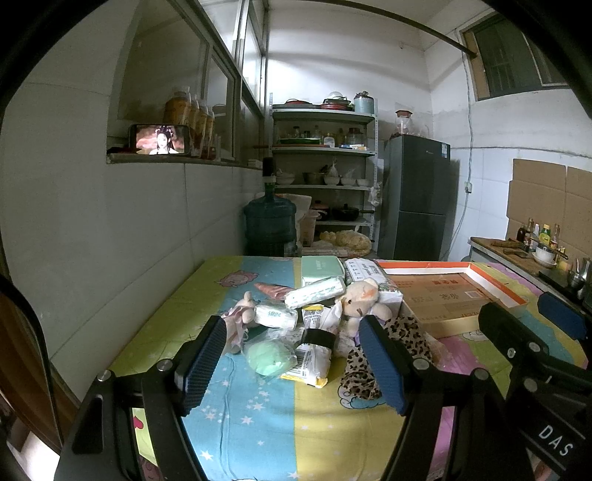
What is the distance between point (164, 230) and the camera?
393 millimetres

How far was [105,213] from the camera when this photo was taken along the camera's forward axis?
0.752 feet

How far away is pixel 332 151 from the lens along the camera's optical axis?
1914mm

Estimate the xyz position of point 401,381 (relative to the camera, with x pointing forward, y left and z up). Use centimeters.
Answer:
(6.3, -3.7, -4.2)

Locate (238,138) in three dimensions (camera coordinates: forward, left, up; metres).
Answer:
(1.211, 0.335, 0.725)

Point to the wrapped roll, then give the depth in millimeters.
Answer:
(315, 292), 288 millimeters

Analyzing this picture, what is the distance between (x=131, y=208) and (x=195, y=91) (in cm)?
56.5

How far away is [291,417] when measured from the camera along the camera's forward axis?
184 mm

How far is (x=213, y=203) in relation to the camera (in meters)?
0.669

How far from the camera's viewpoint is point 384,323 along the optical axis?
251 mm

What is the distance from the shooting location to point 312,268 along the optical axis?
1.199 feet

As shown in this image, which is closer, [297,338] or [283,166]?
[297,338]

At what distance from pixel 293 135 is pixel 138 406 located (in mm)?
2424

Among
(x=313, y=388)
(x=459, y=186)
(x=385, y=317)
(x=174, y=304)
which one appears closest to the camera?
(x=313, y=388)

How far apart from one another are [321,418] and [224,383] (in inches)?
4.50

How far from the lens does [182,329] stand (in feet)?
1.000

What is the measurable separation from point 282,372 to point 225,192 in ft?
2.330

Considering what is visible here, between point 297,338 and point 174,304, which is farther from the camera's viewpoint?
point 174,304

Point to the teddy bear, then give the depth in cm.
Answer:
(361, 298), 27.2 cm
